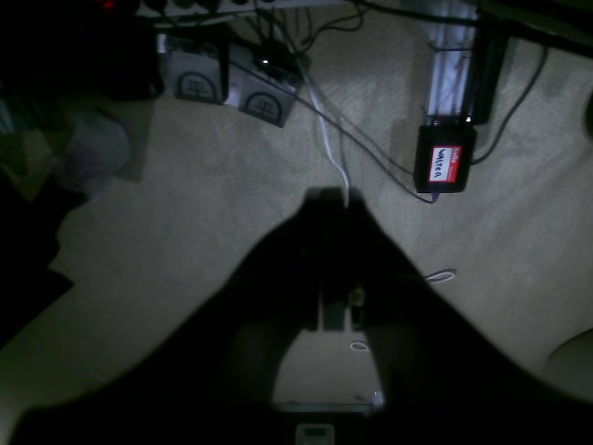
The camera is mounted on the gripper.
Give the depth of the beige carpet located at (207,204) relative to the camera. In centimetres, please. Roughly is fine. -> Around 83 cm
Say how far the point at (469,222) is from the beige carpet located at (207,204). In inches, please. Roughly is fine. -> Around 25 in
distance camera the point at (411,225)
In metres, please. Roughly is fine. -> Around 0.81 m
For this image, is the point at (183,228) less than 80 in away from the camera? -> Yes
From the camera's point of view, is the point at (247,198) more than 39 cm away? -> Yes
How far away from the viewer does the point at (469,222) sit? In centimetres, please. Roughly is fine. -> Around 78 cm
